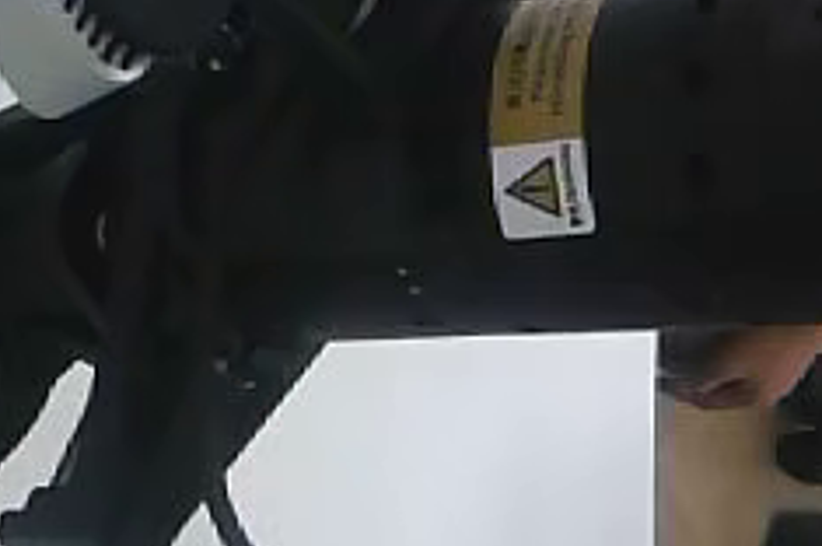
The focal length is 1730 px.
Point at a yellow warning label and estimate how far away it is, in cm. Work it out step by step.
Location: (550, 22)
Opposite edges: (499, 60), (585, 74)
Apparent span = sqrt((585 - 499)^2 + (74 - 60)^2) = 87 px
Real span: about 1.3 cm
Depth = focal length * real span / apparent span = 1730 * 1.3 / 87 = 25.9 cm
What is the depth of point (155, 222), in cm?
28.1
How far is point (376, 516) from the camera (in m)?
0.597
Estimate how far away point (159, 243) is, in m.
0.282
